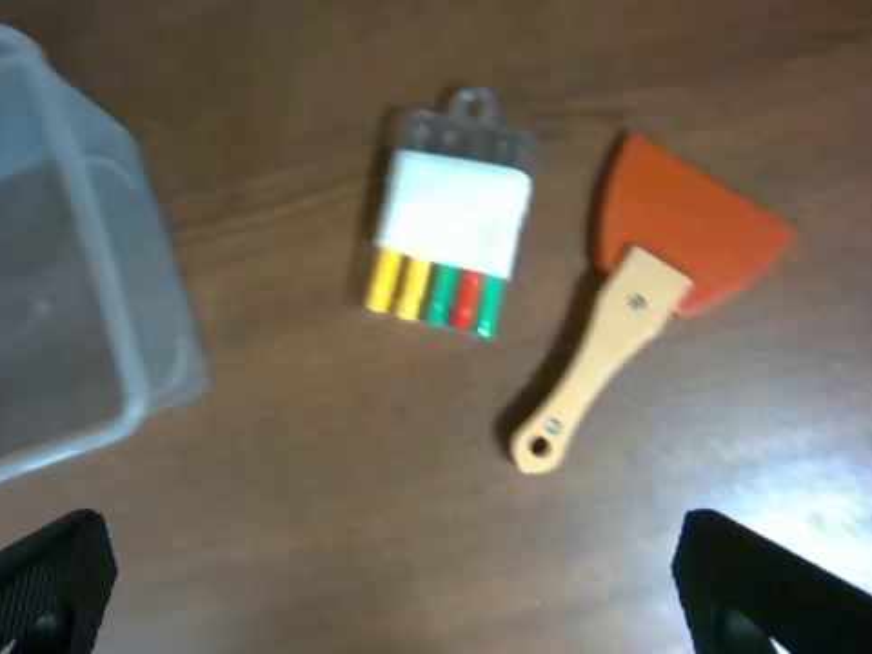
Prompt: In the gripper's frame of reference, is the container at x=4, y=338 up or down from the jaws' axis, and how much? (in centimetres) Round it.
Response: Move the gripper 8 centimetres down.

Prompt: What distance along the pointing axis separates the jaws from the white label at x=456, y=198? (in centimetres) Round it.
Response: 23 centimetres or so.

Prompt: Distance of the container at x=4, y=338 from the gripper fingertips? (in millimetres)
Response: It's 350 millimetres.

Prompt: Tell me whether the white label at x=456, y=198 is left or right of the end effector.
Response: Right, I think.

